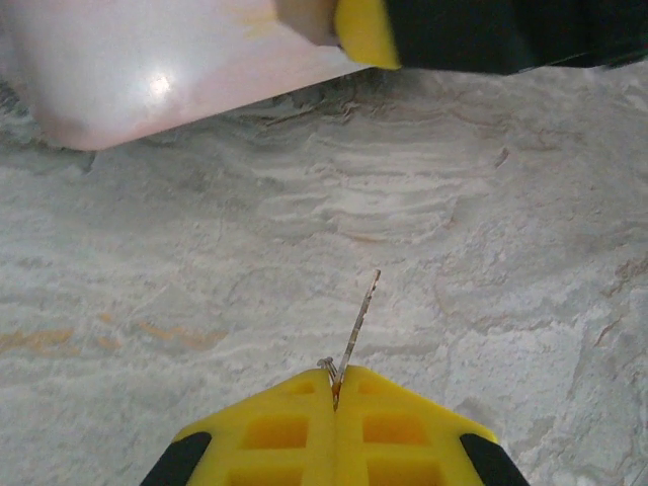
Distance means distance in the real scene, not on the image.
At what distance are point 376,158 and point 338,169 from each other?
2.7 centimetres

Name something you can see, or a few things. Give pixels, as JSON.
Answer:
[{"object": "thin silver key", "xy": [359, 317]}]

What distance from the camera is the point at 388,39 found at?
0.12 meters

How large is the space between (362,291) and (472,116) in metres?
0.17

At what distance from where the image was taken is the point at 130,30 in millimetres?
111

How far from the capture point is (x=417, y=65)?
0.12 meters

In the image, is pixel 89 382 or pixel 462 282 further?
pixel 462 282

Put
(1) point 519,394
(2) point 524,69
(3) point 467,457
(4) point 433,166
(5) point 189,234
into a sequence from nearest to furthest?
(3) point 467,457 < (2) point 524,69 < (5) point 189,234 < (1) point 519,394 < (4) point 433,166

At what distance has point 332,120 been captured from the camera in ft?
0.74

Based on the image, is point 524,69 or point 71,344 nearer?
point 524,69

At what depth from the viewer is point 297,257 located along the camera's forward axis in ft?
0.61

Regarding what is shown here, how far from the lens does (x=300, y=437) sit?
7.1 centimetres

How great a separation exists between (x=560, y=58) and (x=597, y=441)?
0.696 feet

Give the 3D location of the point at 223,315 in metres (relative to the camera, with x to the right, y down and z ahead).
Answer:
(-0.044, 0.030, 0.164)

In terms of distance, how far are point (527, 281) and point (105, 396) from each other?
0.22 metres

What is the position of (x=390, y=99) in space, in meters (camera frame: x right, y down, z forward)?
(0.039, -0.092, 0.253)

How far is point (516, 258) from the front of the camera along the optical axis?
9.56 inches

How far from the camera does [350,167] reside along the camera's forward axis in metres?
0.22
